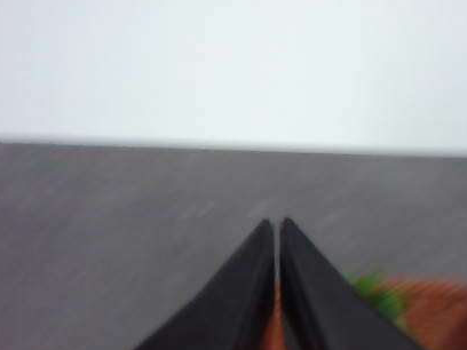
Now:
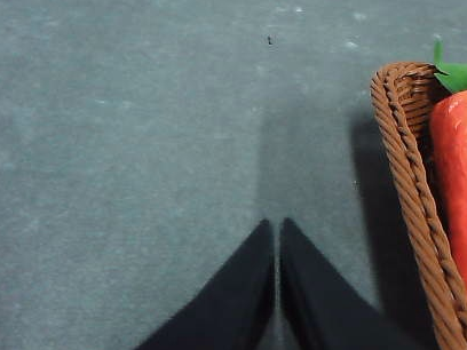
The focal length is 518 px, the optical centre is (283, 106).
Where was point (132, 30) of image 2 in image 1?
[50, 261]
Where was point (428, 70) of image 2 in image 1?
hidden
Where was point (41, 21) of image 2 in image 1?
out of view
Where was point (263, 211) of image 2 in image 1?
out of view
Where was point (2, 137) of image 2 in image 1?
out of view
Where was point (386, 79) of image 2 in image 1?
hidden
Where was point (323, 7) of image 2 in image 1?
[226, 208]
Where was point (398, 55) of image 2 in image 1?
hidden
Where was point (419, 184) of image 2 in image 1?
out of view
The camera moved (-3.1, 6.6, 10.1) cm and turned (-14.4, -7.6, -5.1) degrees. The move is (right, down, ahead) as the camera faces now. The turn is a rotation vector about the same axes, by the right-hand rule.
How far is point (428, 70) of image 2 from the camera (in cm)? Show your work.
Match in image 1: hidden, so can't triangulate
Depth ≈ 32.4 cm
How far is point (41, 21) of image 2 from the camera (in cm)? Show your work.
Match in image 1: out of view, so can't triangulate
Depth ≈ 45.0 cm
